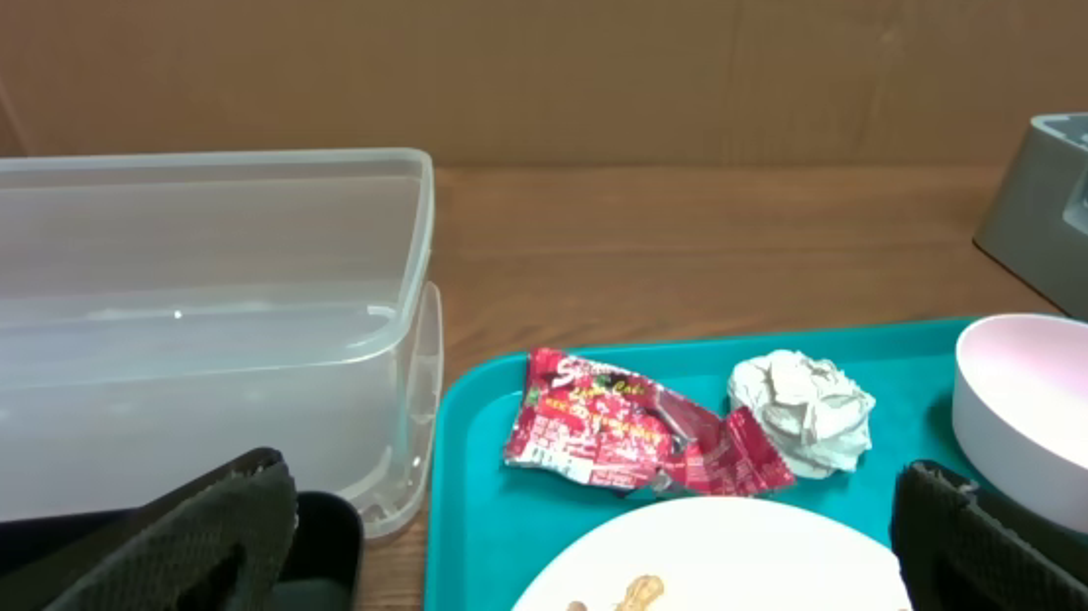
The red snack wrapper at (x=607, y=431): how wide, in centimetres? That'd be about 5 cm.
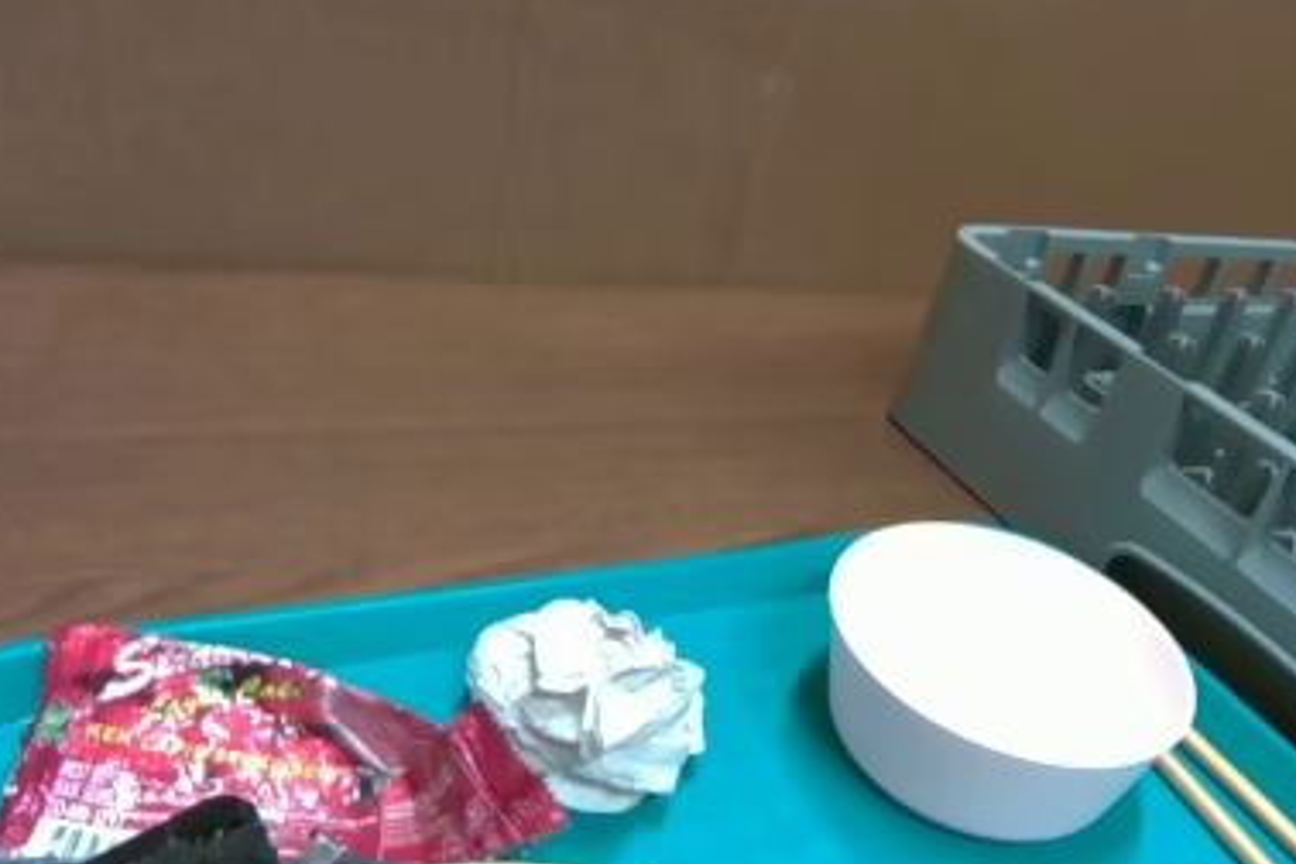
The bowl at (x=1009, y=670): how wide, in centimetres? That'd be about 12 cm.
